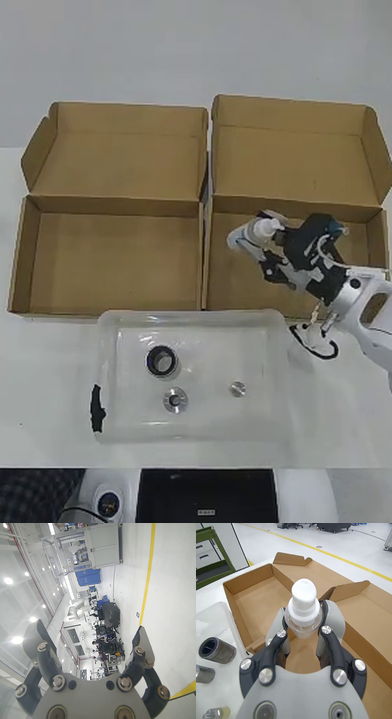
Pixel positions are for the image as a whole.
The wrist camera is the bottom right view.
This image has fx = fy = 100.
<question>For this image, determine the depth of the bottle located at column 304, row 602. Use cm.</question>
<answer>7.3</answer>
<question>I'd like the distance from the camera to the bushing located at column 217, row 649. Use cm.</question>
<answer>21.7</answer>
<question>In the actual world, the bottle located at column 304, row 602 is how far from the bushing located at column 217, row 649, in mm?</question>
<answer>269</answer>
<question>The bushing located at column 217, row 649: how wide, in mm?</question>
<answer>55</answer>
